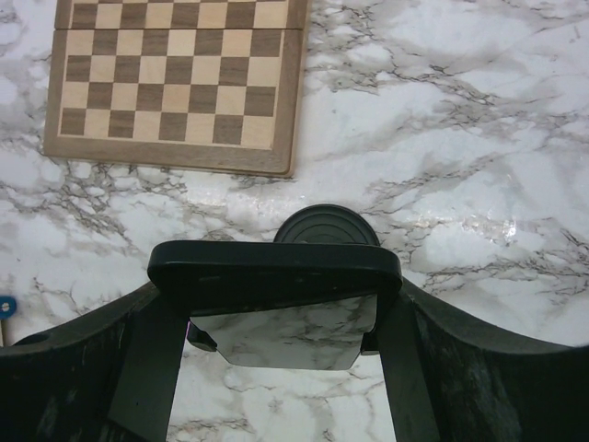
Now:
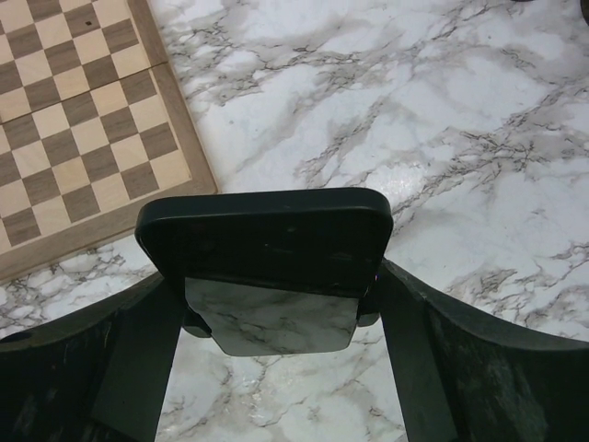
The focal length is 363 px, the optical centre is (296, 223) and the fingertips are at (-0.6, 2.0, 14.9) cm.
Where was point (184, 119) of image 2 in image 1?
[291, 90]
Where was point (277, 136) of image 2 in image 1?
[370, 145]
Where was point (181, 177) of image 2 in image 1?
[263, 143]
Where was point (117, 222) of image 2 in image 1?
[193, 156]
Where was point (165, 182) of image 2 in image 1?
[247, 141]
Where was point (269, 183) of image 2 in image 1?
[340, 185]
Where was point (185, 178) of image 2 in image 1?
[266, 146]
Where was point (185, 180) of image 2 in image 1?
[265, 147]
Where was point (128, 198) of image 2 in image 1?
[211, 140]
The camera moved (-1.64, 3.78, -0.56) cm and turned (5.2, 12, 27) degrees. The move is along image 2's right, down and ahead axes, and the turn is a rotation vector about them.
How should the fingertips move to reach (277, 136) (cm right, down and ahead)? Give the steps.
Match in image 1: (370, 145)
Lens distortion: small
Corrected for the turn = (370, 145) rotated by (-5.2, -12, -27) degrees = (261, 172)
Parallax in y = 172 - 136 = 36 px
Pixels from centre = 172 - 223 = -51 px
Depth = (focal length * move down - pixels from centre * move ahead) / parallax = (363 * 3.78 - (-51) * (-0.56)) / 36 = (1372.14 - 28.56) / 36 = 1343.58 / 36 = 37.3 cm
Right of the camera = (x - centre x) * depth / focal length = (277 - 296) * 37.3 / 363 = -2.0 cm
Down from the camera = (y - centre y) * depth / focal length = (136 - 223) * 37.3 / 363 = -8.9 cm
Offset = (right, down, depth) - fingertips = (-2.0, -8.9, 37.3) - (-0.6, 2.0, 14.9) = (-1.4, -10.9, 22.4) cm
Would closing now pinch that exact spot? no
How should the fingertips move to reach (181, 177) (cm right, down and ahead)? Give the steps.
Match in image 1: (263, 143)
Lens distortion: small
Corrected for the turn = (263, 143) rotated by (-5.2, -12, -27) degrees = (161, 215)
Parallax in y = 215 - 177 = 38 px
Pixels from centre = 215 - 223 = -8 px
Depth = (focal length * move down - pixels from centre * move ahead) / parallax = (363 * 3.78 - (-8) * (-0.56)) / 38 = (1372.14 - 4.48) / 38 = 1367.66 / 38 = 36.0 cm
Right of the camera = (x - centre x) * depth / focal length = (181 - 296) * 36.0 / 363 = -11.4 cm
Down from the camera = (y - centre y) * depth / focal length = (177 - 223) * 36.0 / 363 = -4.6 cm
Offset = (right, down, depth) - fingertips = (-11.4, -4.6, 36.0) - (-0.6, 2.0, 14.9) = (-10.8, -6.6, 21.1) cm
Would closing now pinch that exact spot? no
